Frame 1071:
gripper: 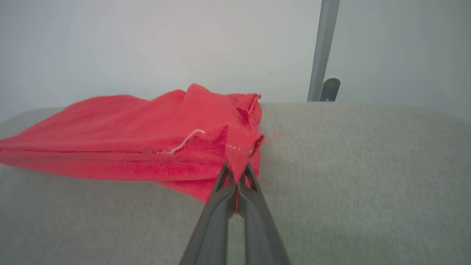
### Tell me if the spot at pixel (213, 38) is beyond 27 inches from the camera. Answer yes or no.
no

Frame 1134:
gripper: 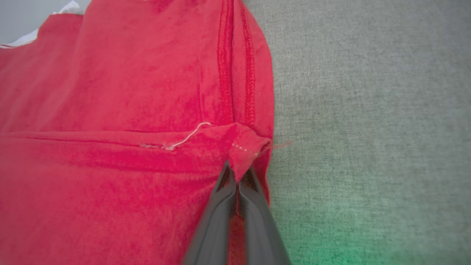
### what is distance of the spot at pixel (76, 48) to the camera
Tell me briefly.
Approximately 6.2 inches.

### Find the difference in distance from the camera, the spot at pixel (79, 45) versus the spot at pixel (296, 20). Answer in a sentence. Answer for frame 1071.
The gap is 3.0 inches.

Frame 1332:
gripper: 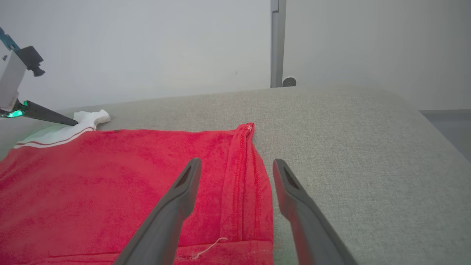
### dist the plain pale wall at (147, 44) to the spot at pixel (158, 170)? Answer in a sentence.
That's roughly 16.4 inches.

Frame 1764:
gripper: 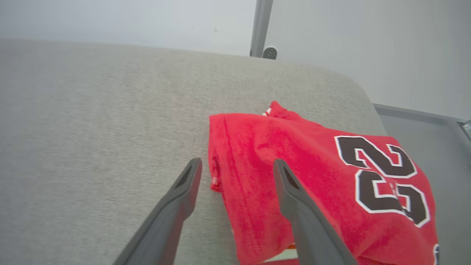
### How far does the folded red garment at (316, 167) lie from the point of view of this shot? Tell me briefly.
6.8 inches from the camera.

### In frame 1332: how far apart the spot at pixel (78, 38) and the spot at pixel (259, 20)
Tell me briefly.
Around 19.2 inches, point to point.

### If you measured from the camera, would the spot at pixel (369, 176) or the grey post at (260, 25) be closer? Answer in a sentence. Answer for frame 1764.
The nearer one is the spot at pixel (369, 176).

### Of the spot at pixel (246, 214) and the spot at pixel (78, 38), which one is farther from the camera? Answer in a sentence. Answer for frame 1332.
That would be the spot at pixel (78, 38).

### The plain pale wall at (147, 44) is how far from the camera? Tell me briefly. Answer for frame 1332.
Around 19.3 inches.

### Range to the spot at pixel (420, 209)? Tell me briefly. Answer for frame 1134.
Close to 3.1 inches.

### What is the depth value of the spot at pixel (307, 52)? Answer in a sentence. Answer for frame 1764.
It's 24.2 inches away.

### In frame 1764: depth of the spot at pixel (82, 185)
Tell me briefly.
Maybe 7.1 inches.

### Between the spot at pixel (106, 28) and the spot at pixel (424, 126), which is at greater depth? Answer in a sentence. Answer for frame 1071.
I'd go with the spot at pixel (106, 28).

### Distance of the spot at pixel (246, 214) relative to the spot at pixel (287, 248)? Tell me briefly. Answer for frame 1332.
Straight line: 1.8 inches.

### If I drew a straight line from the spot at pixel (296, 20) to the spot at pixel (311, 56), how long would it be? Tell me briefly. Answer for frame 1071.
Close to 3.4 inches.

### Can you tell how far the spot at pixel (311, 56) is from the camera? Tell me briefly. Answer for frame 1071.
About 16.6 inches from the camera.

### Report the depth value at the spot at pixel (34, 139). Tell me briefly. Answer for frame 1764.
Maybe 8.0 inches.

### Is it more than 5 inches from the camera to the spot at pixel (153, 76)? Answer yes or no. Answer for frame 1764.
yes

